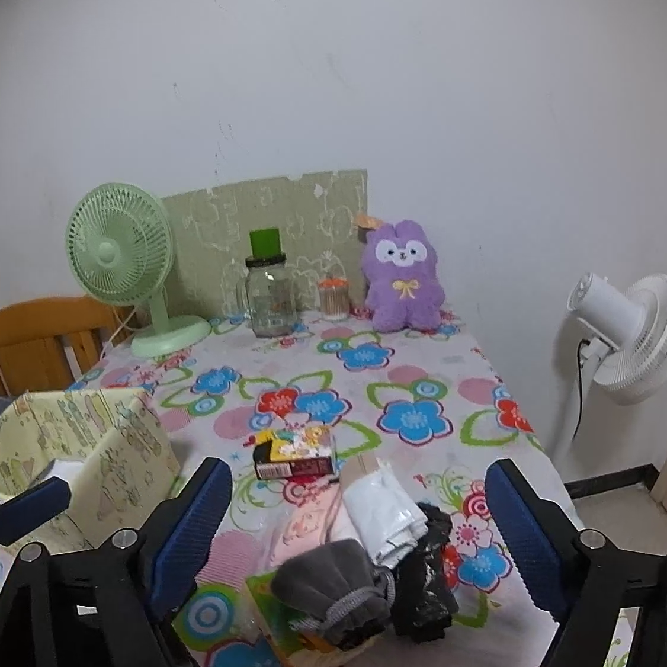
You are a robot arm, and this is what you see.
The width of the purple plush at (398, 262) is 4.7 inches.
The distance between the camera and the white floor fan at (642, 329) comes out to 21.3 inches.
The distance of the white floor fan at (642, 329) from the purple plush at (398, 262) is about 19.3 inches.
